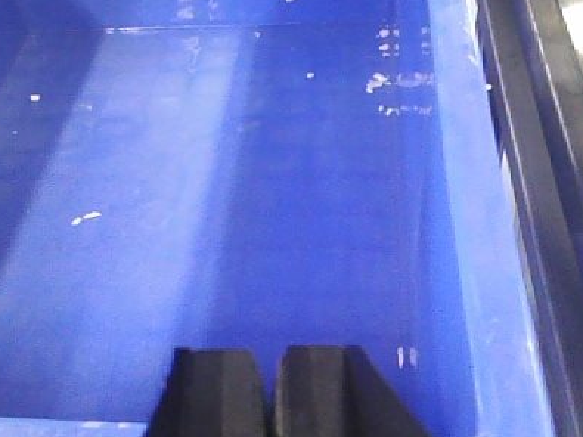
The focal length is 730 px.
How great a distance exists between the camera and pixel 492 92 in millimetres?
581

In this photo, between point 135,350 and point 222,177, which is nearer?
point 135,350

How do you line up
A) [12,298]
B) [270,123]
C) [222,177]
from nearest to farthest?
[12,298] → [222,177] → [270,123]

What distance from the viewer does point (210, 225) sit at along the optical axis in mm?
466

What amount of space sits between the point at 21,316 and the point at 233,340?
128 millimetres

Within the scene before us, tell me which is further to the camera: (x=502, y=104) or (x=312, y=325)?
(x=502, y=104)

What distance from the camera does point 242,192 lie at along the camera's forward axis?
48.5 cm

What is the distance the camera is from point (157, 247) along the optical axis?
0.456 m

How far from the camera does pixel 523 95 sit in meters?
0.558

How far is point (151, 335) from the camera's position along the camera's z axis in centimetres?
41.2

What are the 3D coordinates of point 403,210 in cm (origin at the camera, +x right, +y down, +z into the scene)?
(7.0, -0.5, 45.8)

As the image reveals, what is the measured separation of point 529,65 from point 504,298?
0.407 meters

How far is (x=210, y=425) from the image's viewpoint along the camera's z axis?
0.093m

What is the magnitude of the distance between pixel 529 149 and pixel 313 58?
17.8 centimetres

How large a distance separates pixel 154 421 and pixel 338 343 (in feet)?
1.028

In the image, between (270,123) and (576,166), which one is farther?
(270,123)

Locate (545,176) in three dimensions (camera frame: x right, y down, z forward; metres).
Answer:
(0.170, -0.029, 0.501)

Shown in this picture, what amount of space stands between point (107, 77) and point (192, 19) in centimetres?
9.1

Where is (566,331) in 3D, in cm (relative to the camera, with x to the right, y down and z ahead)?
(15.8, 6.5, 43.3)

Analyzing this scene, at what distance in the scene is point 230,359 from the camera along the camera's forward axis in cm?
11.1

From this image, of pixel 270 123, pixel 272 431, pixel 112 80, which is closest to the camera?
pixel 272 431

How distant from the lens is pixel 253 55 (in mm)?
587
